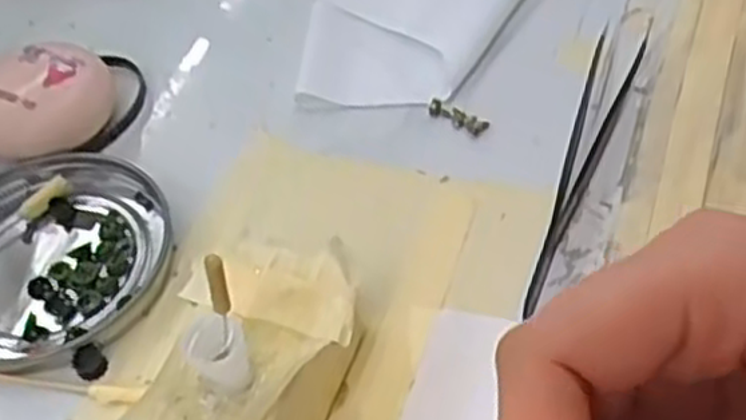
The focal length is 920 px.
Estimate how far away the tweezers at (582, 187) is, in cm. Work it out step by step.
Edges: (648, 28), (521, 318)
Physical span across the view ≈ 10.4 cm
Span in pixels = √((648 - 521)² + (318 - 28)²) = 317 px
Depth = focal length · physical span / span in pixels = 920 · 10.4 / 317 = 30.2 cm
